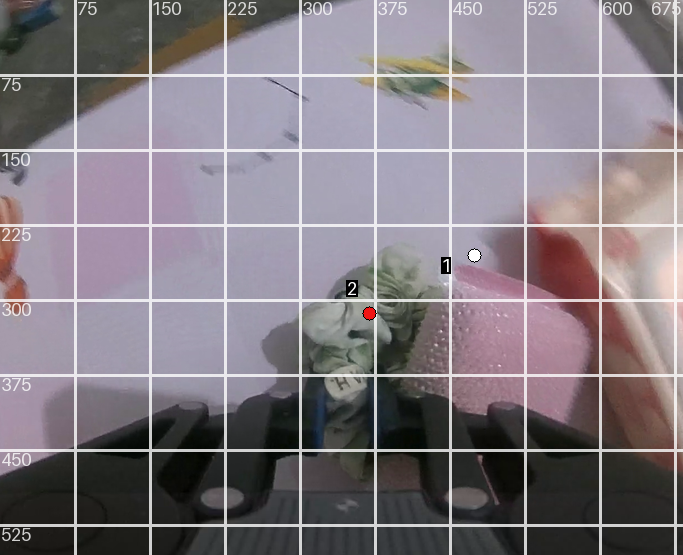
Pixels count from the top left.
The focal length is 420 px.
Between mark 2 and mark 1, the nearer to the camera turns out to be mark 2.
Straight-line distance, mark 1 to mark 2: 79 millimetres.
